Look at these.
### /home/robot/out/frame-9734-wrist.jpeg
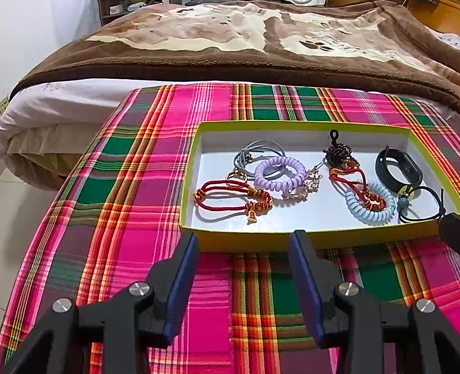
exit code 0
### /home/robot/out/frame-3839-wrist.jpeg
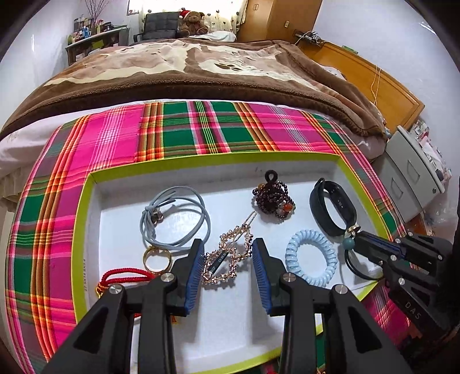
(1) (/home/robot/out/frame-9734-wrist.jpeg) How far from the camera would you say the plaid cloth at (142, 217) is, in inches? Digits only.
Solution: 9.4
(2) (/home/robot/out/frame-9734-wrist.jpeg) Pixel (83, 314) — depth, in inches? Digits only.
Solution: 2.7
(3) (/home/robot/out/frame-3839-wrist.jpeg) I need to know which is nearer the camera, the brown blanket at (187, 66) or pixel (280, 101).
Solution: pixel (280, 101)
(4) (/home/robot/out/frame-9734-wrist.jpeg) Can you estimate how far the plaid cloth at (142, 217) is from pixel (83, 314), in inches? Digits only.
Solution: 6.9
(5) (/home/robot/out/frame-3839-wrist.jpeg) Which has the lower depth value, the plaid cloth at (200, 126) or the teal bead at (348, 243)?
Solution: teal bead
